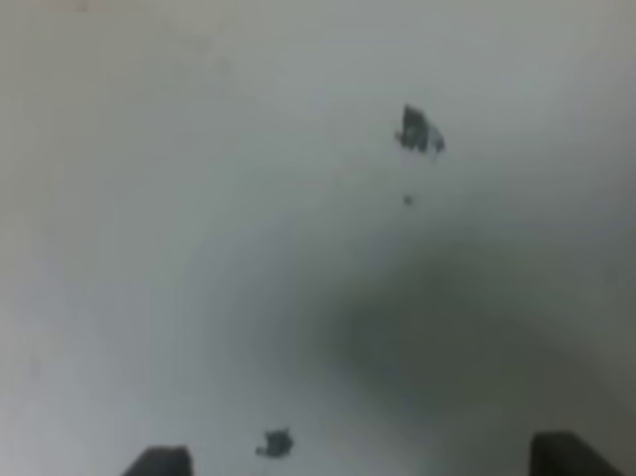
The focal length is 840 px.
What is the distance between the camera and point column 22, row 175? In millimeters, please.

178 millimeters

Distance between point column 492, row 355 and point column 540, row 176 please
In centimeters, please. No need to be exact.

4 centimeters

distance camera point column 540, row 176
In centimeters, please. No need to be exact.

17 centimeters

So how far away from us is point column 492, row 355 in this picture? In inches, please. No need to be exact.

7 inches

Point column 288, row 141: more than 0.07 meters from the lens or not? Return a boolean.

true

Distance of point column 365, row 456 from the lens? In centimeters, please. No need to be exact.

17 centimeters

